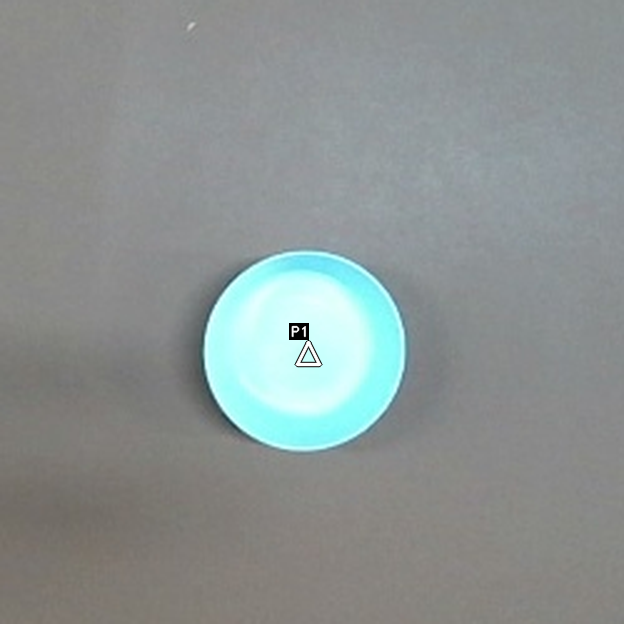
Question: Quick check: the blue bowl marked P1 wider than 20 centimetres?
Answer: no

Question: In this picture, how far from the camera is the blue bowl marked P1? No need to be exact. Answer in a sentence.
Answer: Judging by eye, the blue bowl marked P1 is 61 centimetres from the camera.

